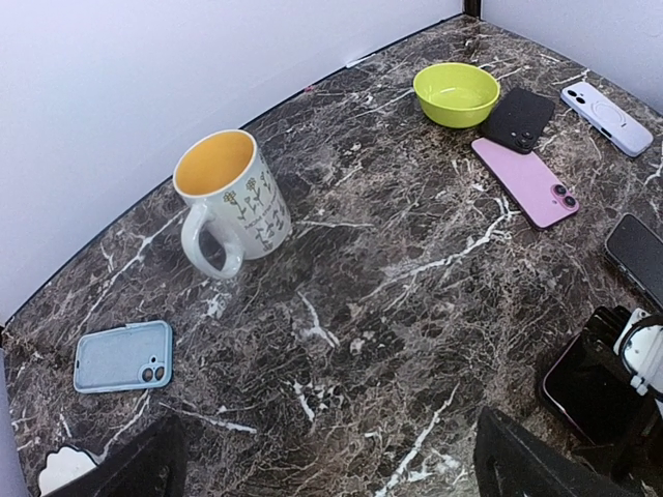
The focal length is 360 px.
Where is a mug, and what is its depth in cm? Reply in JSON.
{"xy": [222, 202], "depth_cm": 29.9}
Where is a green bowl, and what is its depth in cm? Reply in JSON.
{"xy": [459, 93], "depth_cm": 44.2}
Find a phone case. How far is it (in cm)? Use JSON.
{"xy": [615, 124], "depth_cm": 36.4}
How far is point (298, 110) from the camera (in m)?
0.518
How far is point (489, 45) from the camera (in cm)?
52.7
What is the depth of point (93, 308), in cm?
41.1
